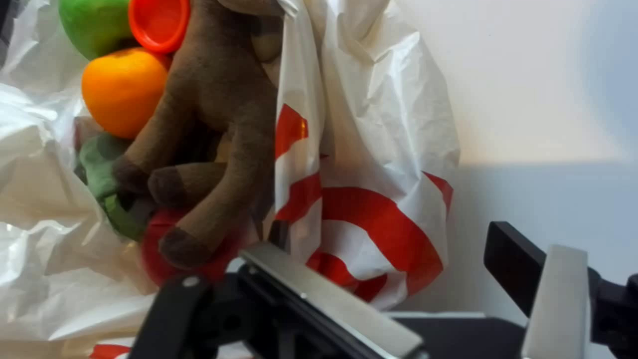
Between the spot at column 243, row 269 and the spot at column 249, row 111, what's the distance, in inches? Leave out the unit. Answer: 5.2
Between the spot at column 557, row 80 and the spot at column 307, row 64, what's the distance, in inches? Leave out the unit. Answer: 5.7
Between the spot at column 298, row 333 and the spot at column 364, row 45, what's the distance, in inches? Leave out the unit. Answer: 6.8
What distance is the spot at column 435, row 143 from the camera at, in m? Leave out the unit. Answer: 0.188
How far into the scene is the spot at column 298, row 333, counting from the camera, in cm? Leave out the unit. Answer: 9.4
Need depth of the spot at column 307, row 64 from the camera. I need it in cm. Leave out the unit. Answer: 19.9
